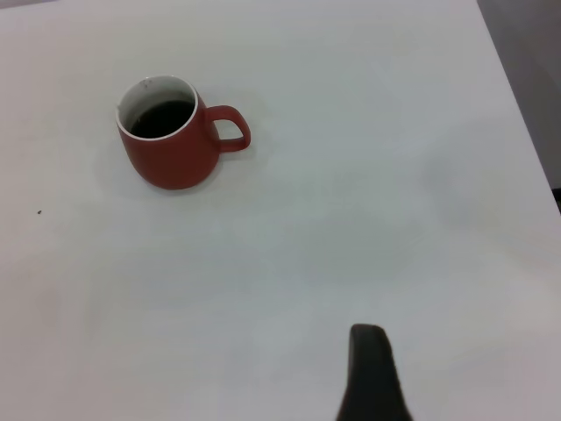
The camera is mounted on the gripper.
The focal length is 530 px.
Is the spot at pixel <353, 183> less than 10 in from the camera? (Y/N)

N

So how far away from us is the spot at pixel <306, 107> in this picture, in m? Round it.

The spot at pixel <306, 107> sits about 0.54 m away.

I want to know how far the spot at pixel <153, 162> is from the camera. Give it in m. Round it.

It's 0.46 m away.

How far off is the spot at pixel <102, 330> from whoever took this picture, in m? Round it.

Estimated at 0.44 m.

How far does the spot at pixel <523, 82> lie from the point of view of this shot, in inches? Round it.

Roughly 34 in.

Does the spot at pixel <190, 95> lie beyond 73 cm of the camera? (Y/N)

N

